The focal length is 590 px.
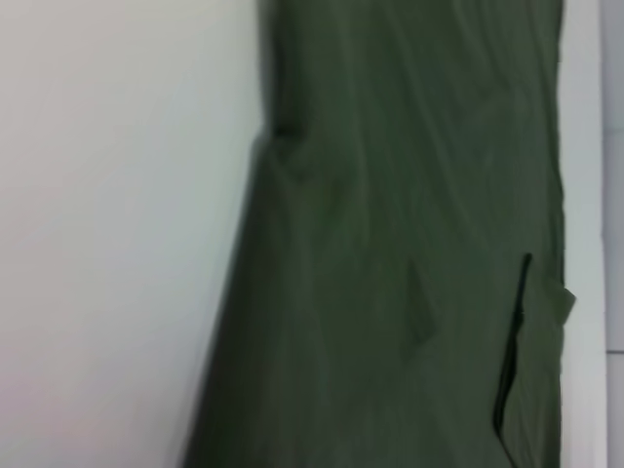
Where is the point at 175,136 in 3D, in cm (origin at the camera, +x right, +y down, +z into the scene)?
(-4.3, -3.3, 19.5)

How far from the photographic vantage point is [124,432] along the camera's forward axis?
0.568 ft

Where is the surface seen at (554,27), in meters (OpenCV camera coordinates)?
(0.295, -0.249, 0.711)

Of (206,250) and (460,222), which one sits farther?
(460,222)

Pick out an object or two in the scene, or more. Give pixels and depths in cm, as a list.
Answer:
- shirt [391, 244]: 31.6 cm

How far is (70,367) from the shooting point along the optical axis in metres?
0.16

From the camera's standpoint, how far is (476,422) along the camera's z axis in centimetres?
40.3

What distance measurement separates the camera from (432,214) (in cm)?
36.5

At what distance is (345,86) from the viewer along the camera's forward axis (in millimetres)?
269

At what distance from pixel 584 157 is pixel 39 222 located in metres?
0.82

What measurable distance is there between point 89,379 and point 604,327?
88.2 cm

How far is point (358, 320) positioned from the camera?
11.08 inches

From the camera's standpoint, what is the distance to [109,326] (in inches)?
6.69

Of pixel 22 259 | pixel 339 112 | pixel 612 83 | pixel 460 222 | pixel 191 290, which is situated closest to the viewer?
pixel 22 259

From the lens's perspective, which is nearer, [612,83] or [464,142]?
[464,142]

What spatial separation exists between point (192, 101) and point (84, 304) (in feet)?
0.26

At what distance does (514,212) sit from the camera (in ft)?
1.66

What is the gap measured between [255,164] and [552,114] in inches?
20.78
